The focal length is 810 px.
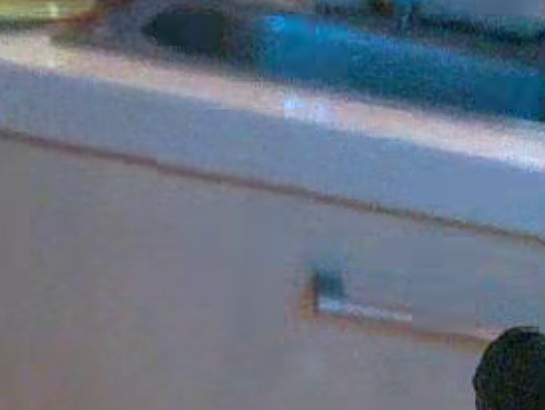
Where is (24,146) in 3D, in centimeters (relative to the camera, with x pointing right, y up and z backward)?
(-12.2, 2.9, -39.4)

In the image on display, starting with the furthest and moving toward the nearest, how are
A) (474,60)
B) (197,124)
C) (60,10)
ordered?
(474,60), (60,10), (197,124)

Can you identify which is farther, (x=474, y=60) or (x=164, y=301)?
(x=474, y=60)

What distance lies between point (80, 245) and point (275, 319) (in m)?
0.109

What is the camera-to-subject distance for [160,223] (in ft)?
1.339

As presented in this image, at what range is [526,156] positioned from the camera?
41.1 centimetres

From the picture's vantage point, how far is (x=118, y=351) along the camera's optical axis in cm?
43.7

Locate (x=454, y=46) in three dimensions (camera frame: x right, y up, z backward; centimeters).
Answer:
(16.8, 14.6, -81.2)

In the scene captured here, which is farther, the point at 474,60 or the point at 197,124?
the point at 474,60

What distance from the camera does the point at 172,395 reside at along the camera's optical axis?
0.447m

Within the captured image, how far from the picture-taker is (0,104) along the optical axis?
385mm

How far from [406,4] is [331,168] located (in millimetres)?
487

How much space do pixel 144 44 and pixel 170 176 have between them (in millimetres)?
133

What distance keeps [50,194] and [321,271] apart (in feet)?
0.469

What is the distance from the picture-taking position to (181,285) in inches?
16.58

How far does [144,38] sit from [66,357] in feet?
0.674

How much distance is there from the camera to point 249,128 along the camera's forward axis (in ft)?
1.279

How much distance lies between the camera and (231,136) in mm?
390

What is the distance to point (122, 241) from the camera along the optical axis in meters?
0.413

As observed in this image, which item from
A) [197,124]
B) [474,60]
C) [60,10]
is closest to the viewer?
[197,124]

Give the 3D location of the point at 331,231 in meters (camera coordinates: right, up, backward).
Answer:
(0.028, -0.014, -0.408)

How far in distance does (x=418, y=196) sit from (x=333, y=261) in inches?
2.08
